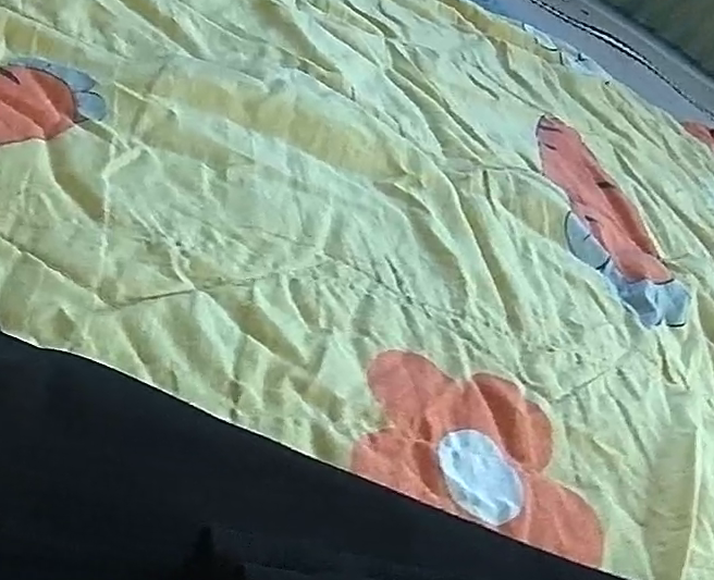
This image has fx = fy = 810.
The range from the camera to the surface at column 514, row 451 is 0.271 m.
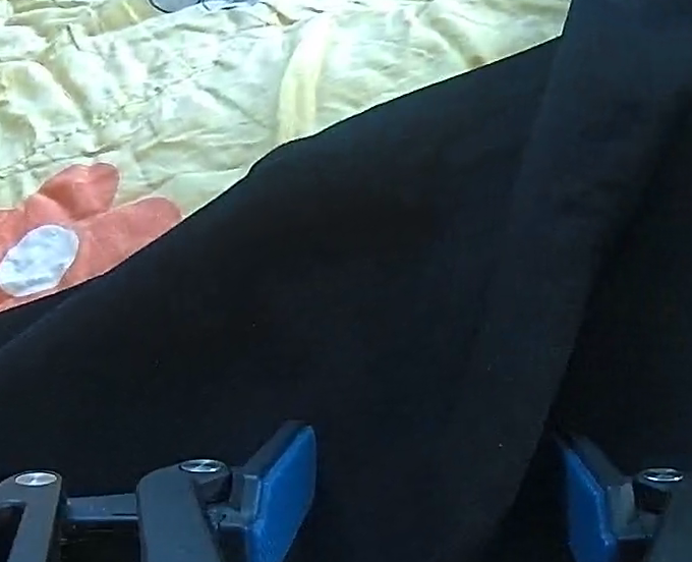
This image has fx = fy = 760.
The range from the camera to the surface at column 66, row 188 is 0.278 m.
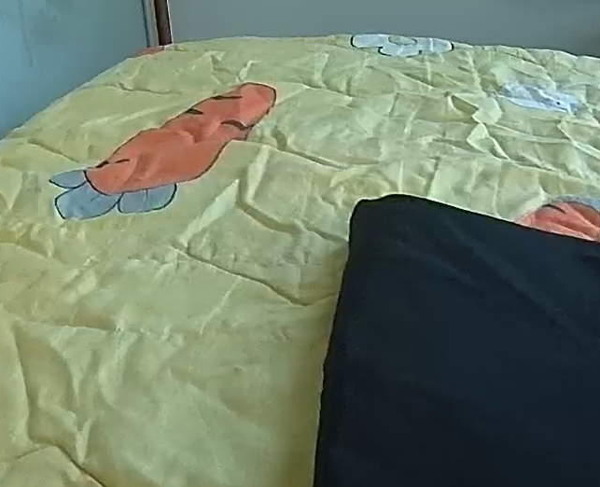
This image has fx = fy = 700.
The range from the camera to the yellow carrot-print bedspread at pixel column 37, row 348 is 0.300 m.
